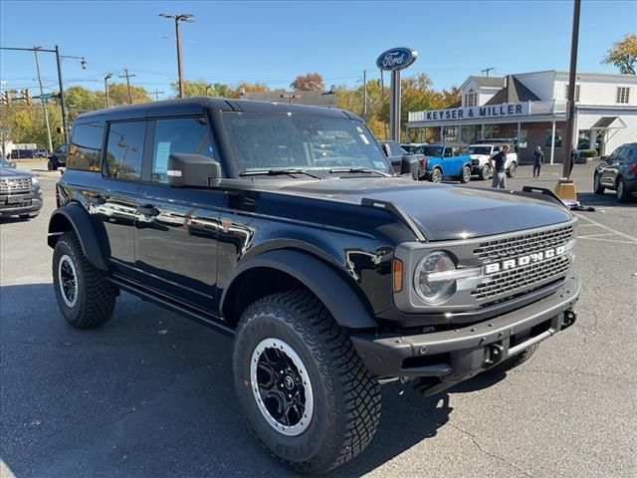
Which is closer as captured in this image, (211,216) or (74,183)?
(211,216)

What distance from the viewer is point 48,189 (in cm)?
2178

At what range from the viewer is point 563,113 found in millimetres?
35344

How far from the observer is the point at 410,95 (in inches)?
2311

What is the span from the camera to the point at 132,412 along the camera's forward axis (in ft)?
11.3

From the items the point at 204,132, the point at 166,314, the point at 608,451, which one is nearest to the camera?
the point at 608,451

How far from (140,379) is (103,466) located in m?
1.10

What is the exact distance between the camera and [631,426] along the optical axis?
3.19 m

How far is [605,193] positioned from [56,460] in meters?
18.9

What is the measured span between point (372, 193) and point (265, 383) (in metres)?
1.29

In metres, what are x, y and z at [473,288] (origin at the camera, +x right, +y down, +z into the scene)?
(0.75, 0.24, 2.48)

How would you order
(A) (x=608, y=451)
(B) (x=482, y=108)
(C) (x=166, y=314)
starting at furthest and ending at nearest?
1. (B) (x=482, y=108)
2. (C) (x=166, y=314)
3. (A) (x=608, y=451)

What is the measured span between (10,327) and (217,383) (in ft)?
8.59

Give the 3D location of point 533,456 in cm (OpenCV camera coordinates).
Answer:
(121, 122, 289)

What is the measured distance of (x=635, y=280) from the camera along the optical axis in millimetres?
6516

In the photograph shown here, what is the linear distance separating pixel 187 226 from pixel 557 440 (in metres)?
2.66

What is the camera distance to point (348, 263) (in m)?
2.49

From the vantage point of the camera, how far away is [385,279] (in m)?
2.37

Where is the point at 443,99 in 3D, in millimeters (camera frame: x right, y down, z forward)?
(15286, -17113, 62969)

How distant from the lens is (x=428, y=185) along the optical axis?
142 inches

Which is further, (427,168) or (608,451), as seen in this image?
(427,168)

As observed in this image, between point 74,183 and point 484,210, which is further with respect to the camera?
point 74,183

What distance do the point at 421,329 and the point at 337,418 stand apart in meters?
0.60
